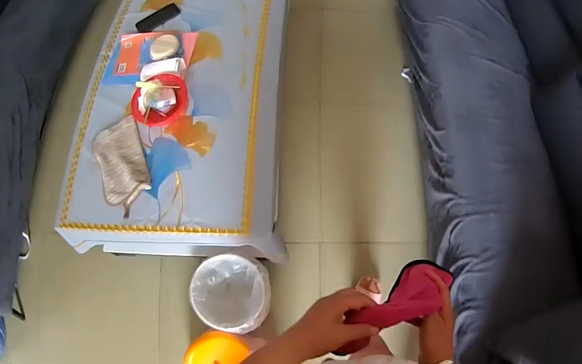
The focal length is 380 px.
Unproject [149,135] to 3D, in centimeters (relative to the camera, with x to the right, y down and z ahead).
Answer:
(-41.9, -13.7, 104.7)

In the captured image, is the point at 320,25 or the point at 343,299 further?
the point at 320,25

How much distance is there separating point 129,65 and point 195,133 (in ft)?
1.28

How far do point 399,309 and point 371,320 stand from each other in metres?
0.04

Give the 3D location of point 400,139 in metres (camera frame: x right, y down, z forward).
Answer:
(0.467, -0.186, 1.556)

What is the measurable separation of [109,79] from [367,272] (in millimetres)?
1130

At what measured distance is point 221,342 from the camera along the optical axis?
1.06 meters

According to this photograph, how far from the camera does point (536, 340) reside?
29.56 inches

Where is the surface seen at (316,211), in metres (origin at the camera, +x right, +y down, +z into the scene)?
(0.098, 0.114, 1.449)

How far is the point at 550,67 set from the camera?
3.521 feet

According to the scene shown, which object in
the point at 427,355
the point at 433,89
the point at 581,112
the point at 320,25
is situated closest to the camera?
the point at 427,355

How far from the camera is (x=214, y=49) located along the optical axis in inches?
45.83

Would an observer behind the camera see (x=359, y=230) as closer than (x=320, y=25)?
Yes

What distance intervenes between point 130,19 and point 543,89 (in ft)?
5.11

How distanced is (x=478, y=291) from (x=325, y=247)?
596 millimetres

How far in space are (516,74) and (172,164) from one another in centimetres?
124.6

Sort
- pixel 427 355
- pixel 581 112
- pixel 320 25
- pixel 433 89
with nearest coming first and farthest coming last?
pixel 427 355 → pixel 581 112 → pixel 433 89 → pixel 320 25

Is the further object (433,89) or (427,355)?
(433,89)

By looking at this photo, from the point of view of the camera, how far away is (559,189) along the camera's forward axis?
0.96 meters

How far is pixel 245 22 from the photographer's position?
47.49 inches

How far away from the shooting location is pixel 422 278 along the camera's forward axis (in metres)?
0.54

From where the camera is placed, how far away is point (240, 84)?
3.666 ft

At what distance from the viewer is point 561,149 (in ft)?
3.22
